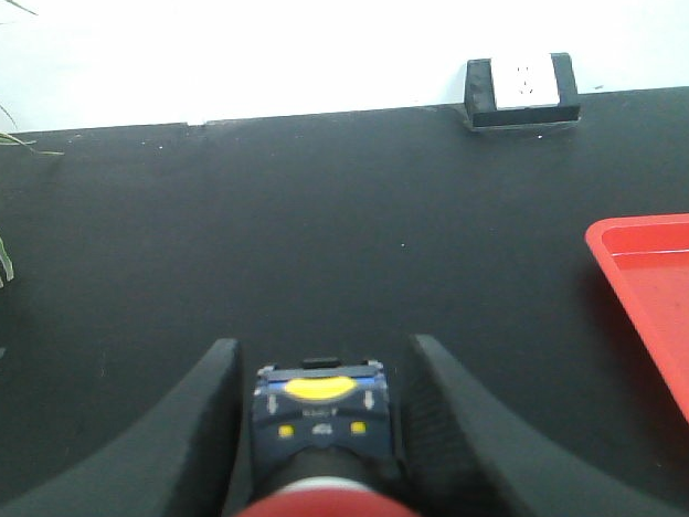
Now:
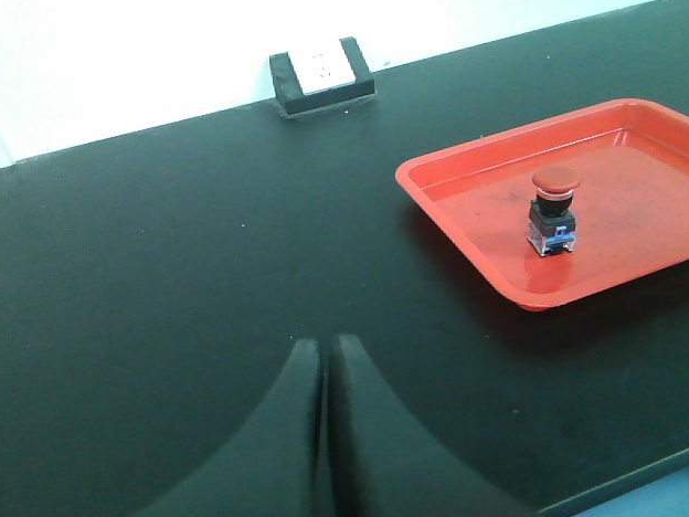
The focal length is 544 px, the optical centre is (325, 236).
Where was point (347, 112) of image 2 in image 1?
[540, 137]
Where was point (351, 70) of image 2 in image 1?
[557, 90]
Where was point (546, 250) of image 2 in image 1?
out of view
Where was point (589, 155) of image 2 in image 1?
out of view
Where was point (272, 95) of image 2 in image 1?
[460, 100]
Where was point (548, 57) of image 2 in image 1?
out of view
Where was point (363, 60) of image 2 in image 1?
[574, 81]
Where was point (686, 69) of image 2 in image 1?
out of view
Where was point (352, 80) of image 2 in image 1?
[555, 102]
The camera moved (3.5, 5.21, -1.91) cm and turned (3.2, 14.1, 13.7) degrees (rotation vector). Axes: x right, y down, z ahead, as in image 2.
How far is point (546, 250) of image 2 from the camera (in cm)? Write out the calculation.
Match in image 1: out of view, so can't triangulate
Depth ≈ 49.2 cm
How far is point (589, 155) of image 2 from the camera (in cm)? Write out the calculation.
Match in image 1: out of view, so can't triangulate
Depth ≈ 62.9 cm
